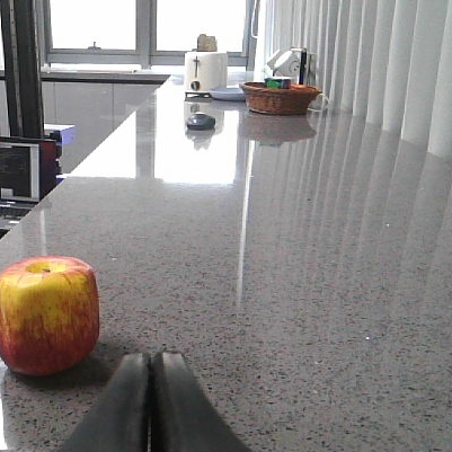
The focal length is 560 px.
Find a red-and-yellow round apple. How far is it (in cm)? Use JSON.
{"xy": [45, 301], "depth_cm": 32.4}
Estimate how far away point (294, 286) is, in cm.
49.3
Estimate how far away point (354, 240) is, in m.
0.62
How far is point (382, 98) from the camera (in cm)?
147.2
